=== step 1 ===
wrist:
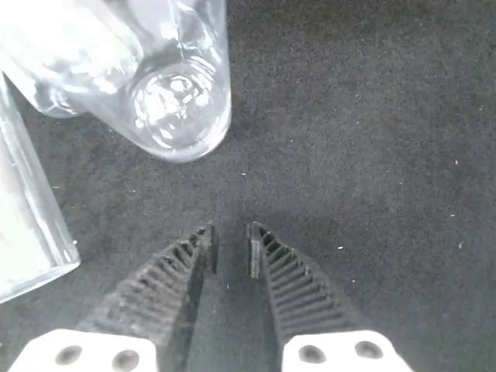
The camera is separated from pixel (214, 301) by 0.154 m.
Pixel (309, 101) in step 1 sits 0.159 m from the camera.
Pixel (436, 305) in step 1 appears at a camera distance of 0.152 m.
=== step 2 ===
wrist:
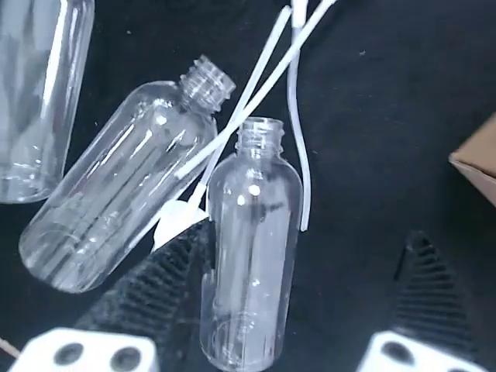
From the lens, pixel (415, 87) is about 0.158 m away.
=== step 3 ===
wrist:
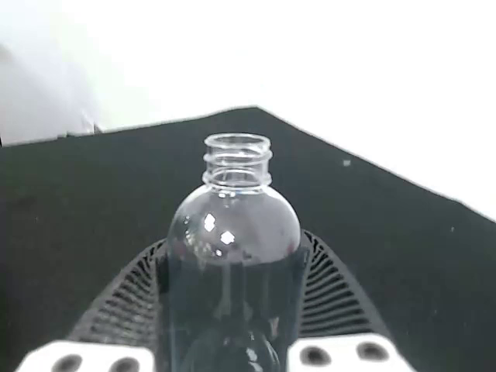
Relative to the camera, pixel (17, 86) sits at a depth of 1.447 m.
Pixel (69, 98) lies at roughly 1.141 m from the camera.
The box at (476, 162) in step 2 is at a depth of 0.155 m.
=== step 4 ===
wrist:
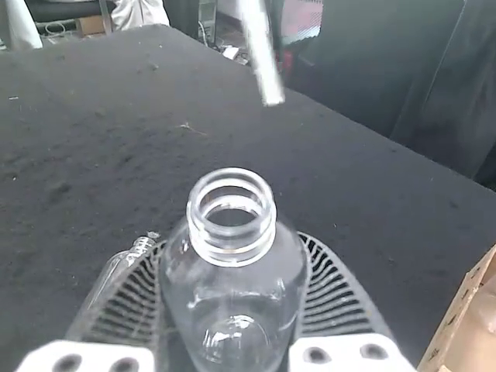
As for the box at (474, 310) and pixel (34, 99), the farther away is pixel (34, 99).
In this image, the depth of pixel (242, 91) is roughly 0.528 m.
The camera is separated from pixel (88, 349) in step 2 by 0.074 m.
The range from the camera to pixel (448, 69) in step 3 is 0.298 m.
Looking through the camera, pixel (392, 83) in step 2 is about 0.157 m away.
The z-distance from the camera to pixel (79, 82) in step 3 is 1.007 m.
